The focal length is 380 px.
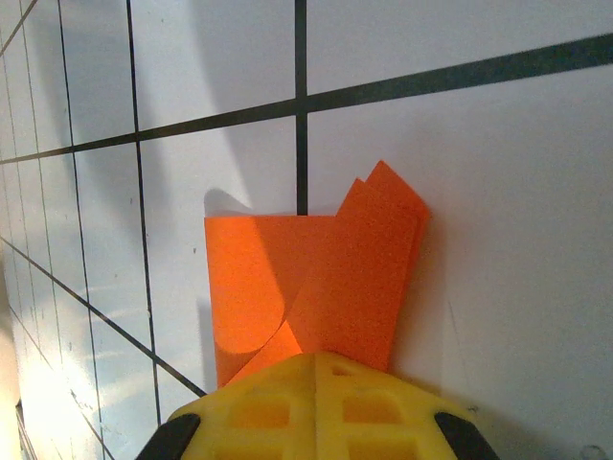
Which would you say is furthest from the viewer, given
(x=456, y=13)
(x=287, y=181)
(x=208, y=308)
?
(x=208, y=308)

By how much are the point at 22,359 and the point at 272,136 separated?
23.40 inches

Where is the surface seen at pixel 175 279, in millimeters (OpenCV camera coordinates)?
(-52, 18, 150)

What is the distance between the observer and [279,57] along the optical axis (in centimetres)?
9.4

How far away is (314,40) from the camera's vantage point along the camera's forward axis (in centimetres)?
8.6

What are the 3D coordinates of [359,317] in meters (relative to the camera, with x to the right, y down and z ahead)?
(0.011, 0.018, 0.081)

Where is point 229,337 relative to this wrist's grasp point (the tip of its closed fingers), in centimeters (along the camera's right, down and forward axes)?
(-2.7, -0.1, 2.8)

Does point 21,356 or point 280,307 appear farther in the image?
point 21,356

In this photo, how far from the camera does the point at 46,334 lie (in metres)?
0.36

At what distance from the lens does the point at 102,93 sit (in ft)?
0.60

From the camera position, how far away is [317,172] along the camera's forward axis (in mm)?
90

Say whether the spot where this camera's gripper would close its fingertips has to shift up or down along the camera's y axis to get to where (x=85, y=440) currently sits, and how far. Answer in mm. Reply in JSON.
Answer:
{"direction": "down", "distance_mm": 129}

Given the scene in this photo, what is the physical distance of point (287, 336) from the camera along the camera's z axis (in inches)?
3.90

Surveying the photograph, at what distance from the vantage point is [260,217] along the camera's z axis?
10.2 centimetres

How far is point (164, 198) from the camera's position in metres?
0.15

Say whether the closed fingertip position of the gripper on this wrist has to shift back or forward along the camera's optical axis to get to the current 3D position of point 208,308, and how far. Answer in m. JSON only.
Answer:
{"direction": "forward", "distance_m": 0.041}

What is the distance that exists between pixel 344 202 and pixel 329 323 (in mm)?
28

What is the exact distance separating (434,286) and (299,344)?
0.131 feet

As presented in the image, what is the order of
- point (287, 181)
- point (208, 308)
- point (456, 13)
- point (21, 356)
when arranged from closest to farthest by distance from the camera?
point (456, 13), point (287, 181), point (208, 308), point (21, 356)

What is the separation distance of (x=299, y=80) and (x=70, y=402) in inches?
14.06

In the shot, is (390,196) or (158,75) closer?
(390,196)

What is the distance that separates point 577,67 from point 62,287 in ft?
1.11

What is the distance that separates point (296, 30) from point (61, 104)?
214mm

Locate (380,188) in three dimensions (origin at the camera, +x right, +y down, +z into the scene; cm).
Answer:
(1.5, -0.9, 7.5)

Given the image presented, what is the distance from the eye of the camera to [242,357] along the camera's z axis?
4.59 inches

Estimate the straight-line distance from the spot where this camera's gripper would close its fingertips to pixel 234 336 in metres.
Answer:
0.04
